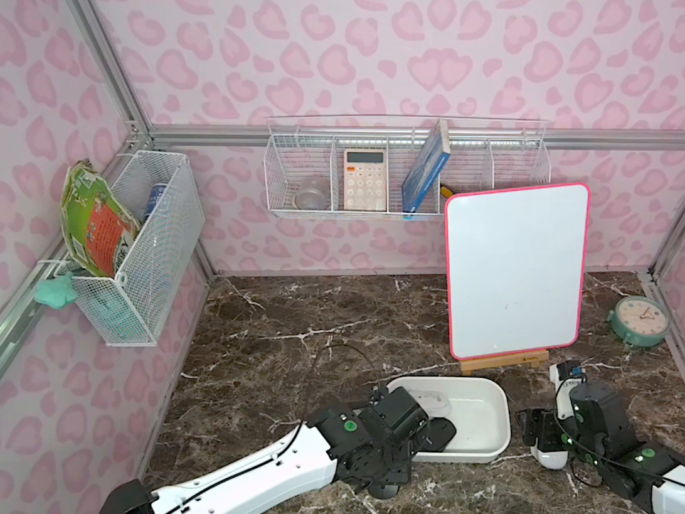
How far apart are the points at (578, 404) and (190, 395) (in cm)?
79.2
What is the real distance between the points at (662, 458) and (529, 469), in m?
0.335
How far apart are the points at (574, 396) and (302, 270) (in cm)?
83.3
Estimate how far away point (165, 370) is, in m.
1.084
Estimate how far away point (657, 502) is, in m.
0.568
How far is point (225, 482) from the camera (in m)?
0.465
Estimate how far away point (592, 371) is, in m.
1.036
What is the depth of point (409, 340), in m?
1.095
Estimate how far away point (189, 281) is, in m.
1.196
